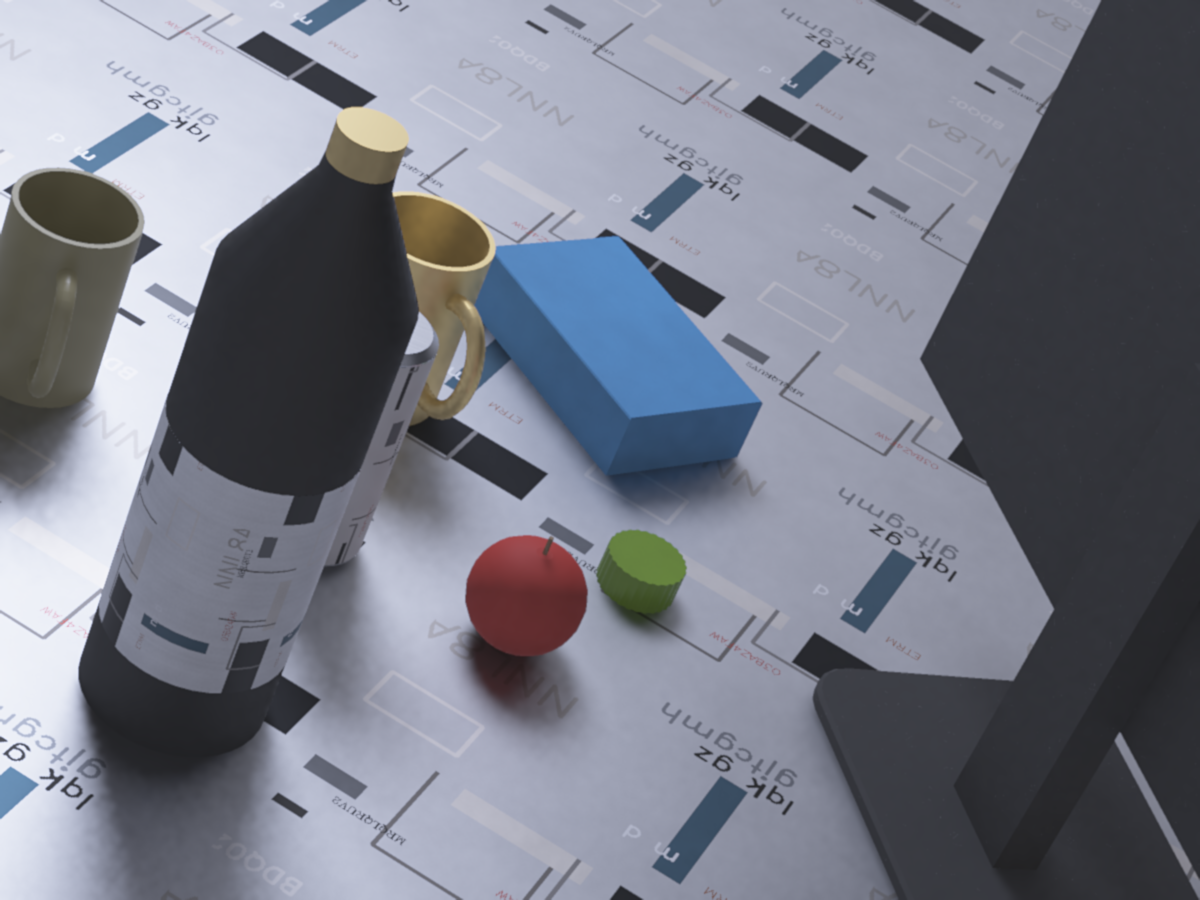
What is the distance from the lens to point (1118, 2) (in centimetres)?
150.4

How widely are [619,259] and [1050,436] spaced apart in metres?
0.322

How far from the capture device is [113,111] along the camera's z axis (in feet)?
5.772

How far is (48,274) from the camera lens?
1479 millimetres

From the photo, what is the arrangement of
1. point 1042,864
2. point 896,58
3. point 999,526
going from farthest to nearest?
point 896,58 > point 999,526 > point 1042,864

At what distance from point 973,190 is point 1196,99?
0.608 metres

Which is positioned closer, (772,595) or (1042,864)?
(1042,864)

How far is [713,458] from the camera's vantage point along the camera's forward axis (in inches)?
66.50

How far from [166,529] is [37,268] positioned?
0.749ft

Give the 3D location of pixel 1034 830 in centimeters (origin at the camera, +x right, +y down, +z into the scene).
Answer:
(20.8, 18.2, 147.4)

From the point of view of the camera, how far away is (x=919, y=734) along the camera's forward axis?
1547mm

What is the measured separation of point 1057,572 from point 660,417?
0.244 m

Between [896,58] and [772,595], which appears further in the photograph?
[896,58]

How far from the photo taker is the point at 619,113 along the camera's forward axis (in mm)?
1960

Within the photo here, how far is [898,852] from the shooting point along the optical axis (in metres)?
1.470

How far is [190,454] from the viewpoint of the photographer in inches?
50.47

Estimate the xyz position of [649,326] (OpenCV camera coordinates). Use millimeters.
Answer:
(27, -68, 1699)
